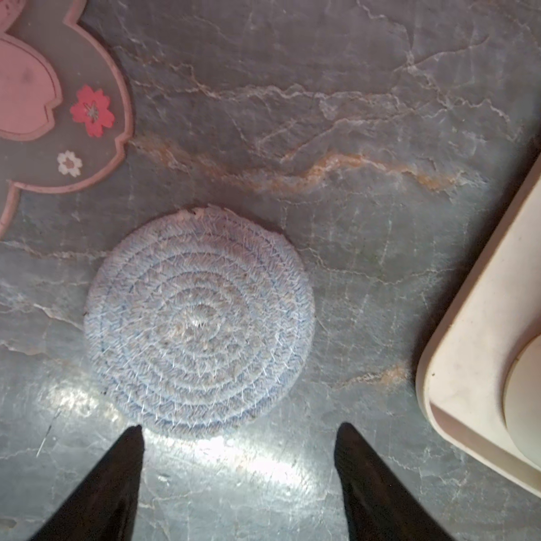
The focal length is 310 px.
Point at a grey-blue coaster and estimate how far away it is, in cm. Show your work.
Location: (199, 323)
Opposite edges: (93, 364), (308, 279)
Size in pixels = sqrt((308 - 93)**2 + (364 - 279)**2) = 231 px
True size ~ 10.8 cm
Distance from the camera = focal length * true size / size in pixels = 310 * 10.8 / 231 = 14.5 cm
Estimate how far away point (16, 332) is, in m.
0.137
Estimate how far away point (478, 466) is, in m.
0.187
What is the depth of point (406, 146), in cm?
15.5
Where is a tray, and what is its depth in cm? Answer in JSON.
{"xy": [538, 282], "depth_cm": 17.3}
